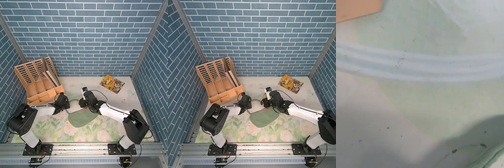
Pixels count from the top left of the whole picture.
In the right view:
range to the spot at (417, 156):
0.103m
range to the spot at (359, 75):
0.113m
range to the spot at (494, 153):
0.105m
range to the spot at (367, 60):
0.118m
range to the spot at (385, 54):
0.121m
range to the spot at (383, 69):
0.117m
